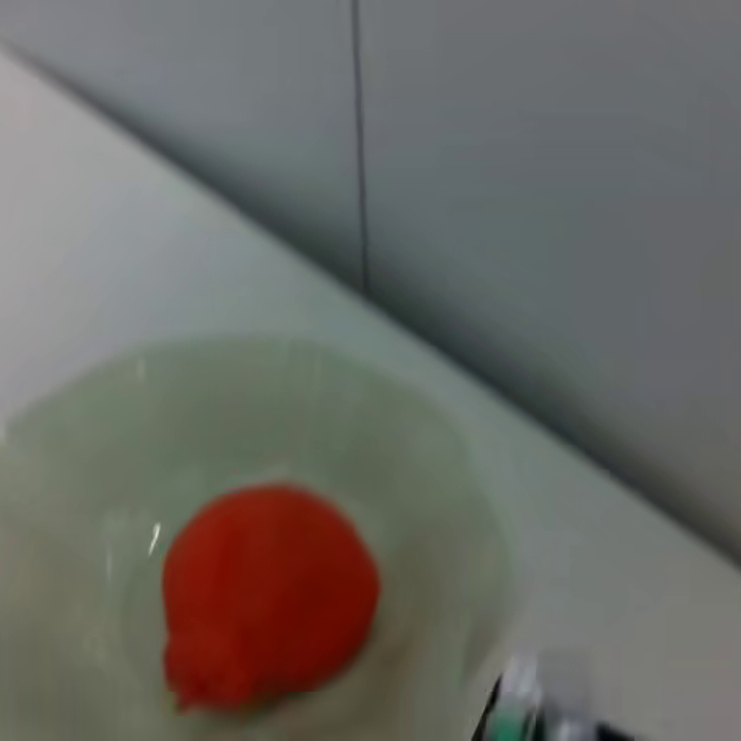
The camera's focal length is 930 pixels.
width of the orange in scene (centimeters): 8.1
the orange depth value (centimeters): 34.1
